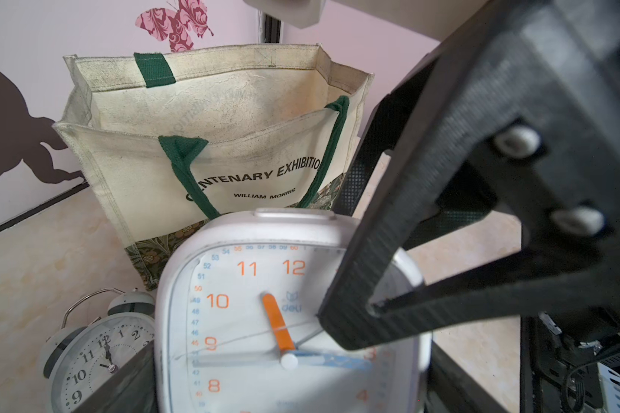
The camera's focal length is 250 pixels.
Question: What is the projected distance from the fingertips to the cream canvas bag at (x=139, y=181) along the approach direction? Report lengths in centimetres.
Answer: 16.3 centimetres.

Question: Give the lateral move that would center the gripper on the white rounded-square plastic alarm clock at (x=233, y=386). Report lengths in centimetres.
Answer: 1.6 centimetres to the left.

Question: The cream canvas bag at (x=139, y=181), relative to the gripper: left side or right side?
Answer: Left.

